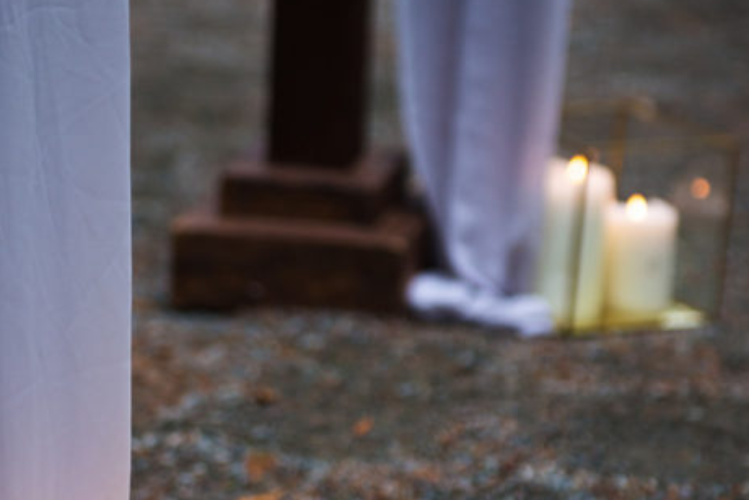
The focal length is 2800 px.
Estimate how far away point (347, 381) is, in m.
2.734
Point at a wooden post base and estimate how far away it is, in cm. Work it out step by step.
Position in the image: (302, 240)
Opposite edges: (171, 256), (425, 222)
Size in pixels = sqrt((425 - 171)^2 + (256 - 222)^2) = 256 px
Real size ≈ 27.0 cm
Depth = focal length * real size / size in pixels = 2800 * 27.0 / 256 = 295.3 cm
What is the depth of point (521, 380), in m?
2.759
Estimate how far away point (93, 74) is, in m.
1.660
